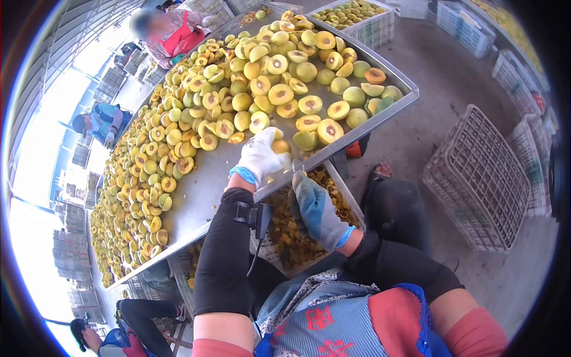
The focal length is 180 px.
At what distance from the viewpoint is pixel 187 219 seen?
0.525 m

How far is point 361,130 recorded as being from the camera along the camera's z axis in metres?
0.347

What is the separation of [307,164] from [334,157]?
0.578ft

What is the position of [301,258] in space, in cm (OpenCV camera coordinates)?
(5.8, 28.9, 59.5)

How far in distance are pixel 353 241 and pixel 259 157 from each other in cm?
23.6

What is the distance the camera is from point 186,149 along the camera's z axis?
575 mm

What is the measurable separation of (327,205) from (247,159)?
0.177 m

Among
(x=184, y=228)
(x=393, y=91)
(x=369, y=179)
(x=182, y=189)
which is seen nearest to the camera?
(x=393, y=91)

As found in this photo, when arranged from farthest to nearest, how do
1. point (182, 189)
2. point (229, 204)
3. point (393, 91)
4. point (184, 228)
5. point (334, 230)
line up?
point (182, 189)
point (184, 228)
point (393, 91)
point (229, 204)
point (334, 230)

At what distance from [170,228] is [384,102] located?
781mm

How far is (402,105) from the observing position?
12.75 inches

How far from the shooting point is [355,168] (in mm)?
781

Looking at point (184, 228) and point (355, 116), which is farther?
point (184, 228)

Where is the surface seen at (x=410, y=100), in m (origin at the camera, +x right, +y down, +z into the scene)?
(0.284, -0.171, 0.317)

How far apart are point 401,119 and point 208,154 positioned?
34.85 inches

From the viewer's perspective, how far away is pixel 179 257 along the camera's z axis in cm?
71.3

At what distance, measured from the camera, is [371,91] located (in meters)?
0.379

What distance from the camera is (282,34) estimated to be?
1.467 ft

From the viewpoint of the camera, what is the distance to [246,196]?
320 mm

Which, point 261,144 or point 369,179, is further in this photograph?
point 369,179

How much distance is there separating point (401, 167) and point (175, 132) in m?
0.946

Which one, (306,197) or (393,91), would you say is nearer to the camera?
(306,197)

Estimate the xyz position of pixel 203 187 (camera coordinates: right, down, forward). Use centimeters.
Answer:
(-25.5, 3.8, 53.5)
